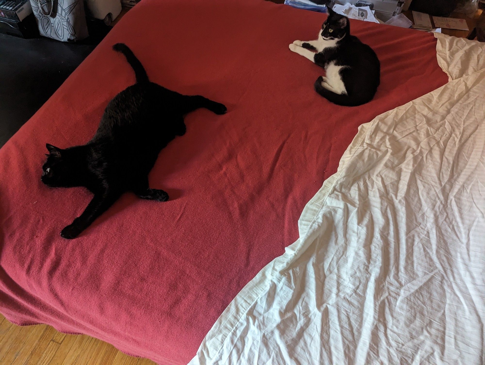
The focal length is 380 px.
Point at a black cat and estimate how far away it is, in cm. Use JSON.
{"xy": [122, 145], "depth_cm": 98.1}
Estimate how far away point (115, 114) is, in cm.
100.9
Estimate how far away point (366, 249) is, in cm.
80.1
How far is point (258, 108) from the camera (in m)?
1.14
